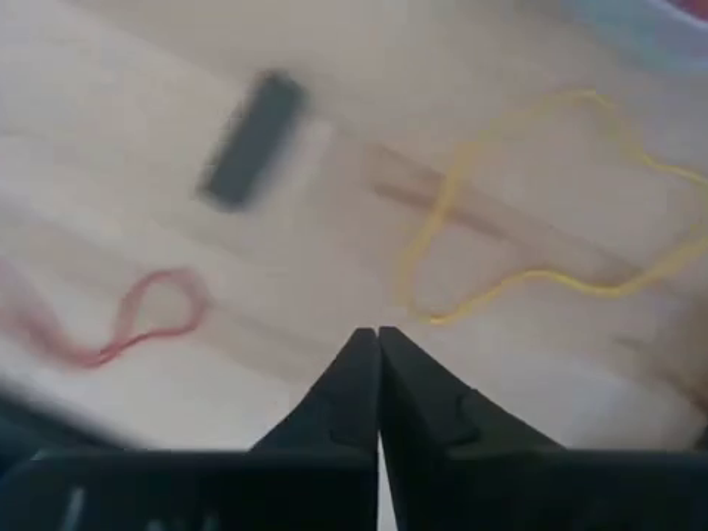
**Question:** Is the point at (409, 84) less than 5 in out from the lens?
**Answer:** Nope

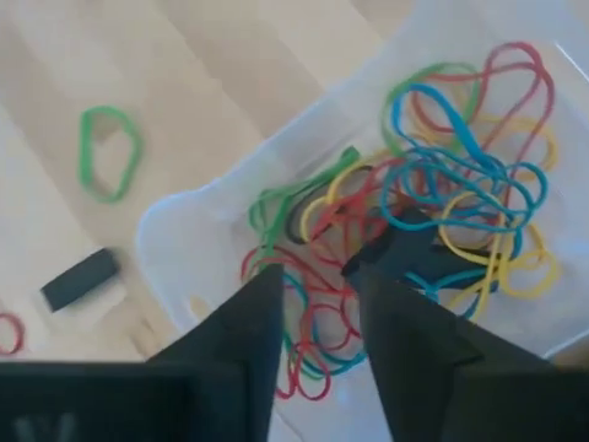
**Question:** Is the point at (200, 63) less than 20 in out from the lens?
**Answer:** Yep

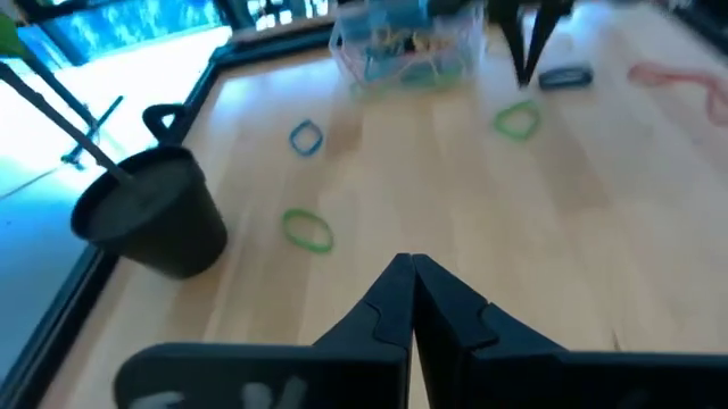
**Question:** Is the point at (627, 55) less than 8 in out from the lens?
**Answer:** Nope

